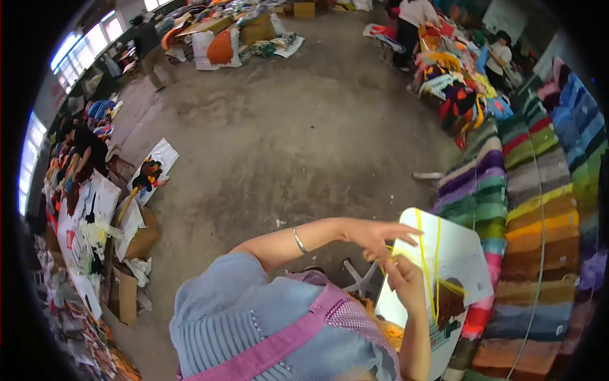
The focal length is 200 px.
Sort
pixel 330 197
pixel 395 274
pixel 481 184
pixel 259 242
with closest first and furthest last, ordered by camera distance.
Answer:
pixel 395 274, pixel 259 242, pixel 481 184, pixel 330 197

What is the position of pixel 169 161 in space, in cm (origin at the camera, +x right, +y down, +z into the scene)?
(-167.0, -42.0, 168.8)

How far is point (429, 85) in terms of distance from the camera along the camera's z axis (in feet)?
4.514

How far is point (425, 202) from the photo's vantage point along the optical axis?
164.1cm

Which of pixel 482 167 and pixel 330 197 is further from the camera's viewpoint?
pixel 330 197

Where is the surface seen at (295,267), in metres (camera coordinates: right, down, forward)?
(-0.172, 0.517, 1.403)

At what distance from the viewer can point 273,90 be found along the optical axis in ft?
6.740

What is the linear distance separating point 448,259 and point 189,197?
1957 millimetres

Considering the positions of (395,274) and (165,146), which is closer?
(395,274)

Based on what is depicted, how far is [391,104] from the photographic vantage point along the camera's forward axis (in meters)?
2.176

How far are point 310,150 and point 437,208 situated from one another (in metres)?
1.210

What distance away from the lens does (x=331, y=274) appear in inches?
53.58

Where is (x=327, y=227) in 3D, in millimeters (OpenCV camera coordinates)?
(18, 58, 381)

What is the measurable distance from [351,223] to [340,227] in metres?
0.025

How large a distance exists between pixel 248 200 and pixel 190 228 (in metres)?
0.614

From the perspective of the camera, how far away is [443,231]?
1.785ft

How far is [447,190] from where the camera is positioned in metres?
1.021

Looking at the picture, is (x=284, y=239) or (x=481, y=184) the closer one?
(x=284, y=239)

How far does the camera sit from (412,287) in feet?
0.992

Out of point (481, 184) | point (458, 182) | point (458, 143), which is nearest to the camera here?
point (481, 184)

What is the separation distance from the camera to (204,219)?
153.5 cm

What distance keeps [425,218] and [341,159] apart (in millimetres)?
1316

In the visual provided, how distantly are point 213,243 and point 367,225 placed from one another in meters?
1.494
